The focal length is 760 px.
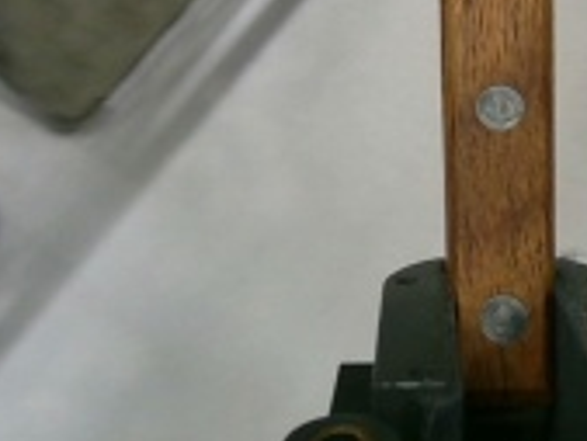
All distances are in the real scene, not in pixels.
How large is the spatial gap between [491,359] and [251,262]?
121mm

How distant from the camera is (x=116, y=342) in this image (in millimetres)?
199

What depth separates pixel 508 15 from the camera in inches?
3.15

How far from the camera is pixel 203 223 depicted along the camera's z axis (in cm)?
20.7

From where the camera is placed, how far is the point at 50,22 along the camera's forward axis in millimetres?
188

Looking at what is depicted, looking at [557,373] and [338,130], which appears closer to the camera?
[557,373]

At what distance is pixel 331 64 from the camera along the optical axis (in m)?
0.218

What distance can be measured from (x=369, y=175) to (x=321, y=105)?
2.5 cm

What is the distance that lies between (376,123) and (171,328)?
0.252 feet

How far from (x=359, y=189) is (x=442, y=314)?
12.2 centimetres

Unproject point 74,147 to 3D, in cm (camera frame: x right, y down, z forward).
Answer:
(-5.7, -1.9, 22.0)

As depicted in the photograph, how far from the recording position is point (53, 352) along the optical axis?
0.658 ft

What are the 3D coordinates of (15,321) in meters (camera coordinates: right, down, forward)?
(-0.069, 0.026, 0.205)

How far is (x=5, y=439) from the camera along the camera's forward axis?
0.638 feet

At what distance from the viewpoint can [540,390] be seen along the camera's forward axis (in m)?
0.084

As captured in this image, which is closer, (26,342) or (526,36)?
(526,36)

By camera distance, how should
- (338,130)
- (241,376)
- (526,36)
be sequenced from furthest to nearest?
(338,130), (241,376), (526,36)
